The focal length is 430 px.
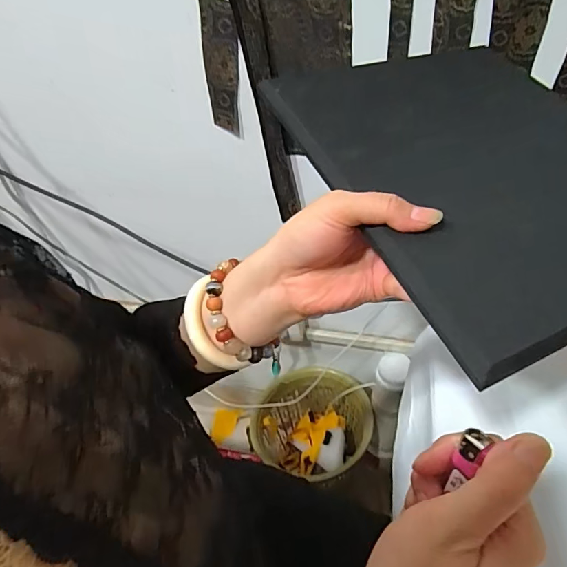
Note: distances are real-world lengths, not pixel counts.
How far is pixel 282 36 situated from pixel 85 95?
420 mm

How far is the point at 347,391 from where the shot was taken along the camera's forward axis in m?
0.987

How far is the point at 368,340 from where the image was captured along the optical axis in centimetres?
90.1

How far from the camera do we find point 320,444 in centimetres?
100.9

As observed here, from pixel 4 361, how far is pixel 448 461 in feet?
0.711

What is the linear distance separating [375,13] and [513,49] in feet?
0.613

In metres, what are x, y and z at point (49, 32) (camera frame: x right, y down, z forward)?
(-0.398, -0.441, 0.822)

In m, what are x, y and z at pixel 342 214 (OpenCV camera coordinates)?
(0.037, -0.041, 0.251)

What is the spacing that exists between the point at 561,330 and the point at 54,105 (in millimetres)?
869

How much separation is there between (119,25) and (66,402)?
0.697 meters

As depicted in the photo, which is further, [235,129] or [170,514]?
[235,129]

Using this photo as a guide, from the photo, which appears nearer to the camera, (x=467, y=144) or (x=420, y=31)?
(x=467, y=144)

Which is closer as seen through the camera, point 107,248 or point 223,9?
point 223,9

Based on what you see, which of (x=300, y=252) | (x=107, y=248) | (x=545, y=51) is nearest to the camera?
(x=300, y=252)

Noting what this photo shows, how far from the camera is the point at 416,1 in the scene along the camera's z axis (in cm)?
46.0

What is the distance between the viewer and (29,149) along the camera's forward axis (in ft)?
2.652

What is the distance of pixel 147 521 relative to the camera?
241 millimetres

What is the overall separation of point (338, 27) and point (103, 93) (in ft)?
1.517

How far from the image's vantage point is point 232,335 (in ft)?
1.066

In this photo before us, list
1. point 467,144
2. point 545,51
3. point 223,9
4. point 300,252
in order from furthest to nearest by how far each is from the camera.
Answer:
point 223,9 > point 545,51 > point 467,144 > point 300,252

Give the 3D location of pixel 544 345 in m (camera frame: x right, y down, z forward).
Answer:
(0.135, 0.032, 0.205)

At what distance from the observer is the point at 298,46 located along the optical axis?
21.18 inches

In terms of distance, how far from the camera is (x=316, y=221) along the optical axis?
0.257m
